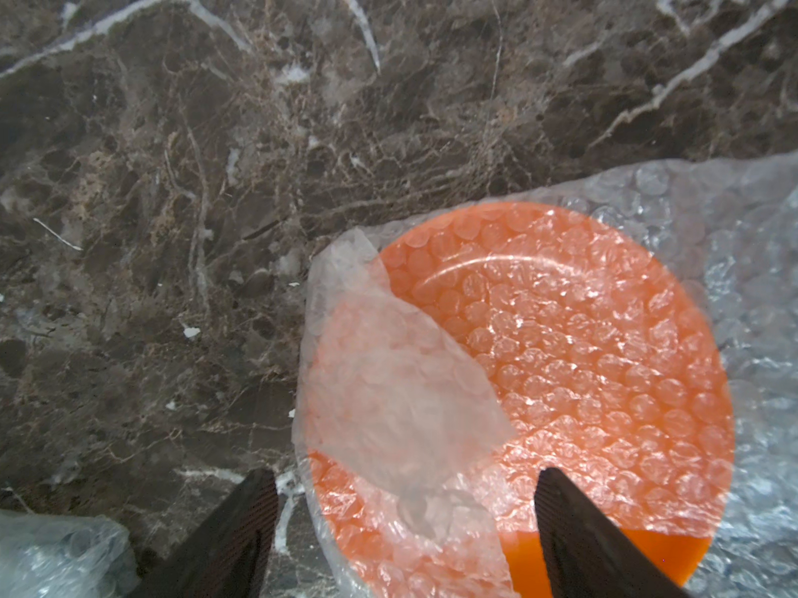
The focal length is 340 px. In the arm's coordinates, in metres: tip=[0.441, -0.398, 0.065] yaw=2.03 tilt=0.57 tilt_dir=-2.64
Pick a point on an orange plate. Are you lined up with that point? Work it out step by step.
Orange plate: pixel (582, 329)
Going straight down, the gripper lands at: (407, 438)
Error right in the picture ≈ 0.068 m
Error up in the picture ≈ 0.042 m
Picture right, in the arm's axes = (cos(yaw), sin(yaw)) = (cos(2.03), sin(2.03)) = (-0.443, 0.896)
Picture up, in the arm's axes = (-sin(yaw), cos(yaw)) = (-0.896, -0.443)
Move = error right · picture right + error up · picture up = 0.068 · (-0.443, 0.896) + 0.042 · (-0.896, -0.443) = (-0.068, 0.042) m
Target = tip + move = (0.441, -0.398) + (-0.068, 0.042) = (0.373, -0.356) m
Length of the move = √((-0.068)² + 0.042²) = 0.080 m
Lined up (within 0.02 m)? 0.080 ≥ 0.02, so no
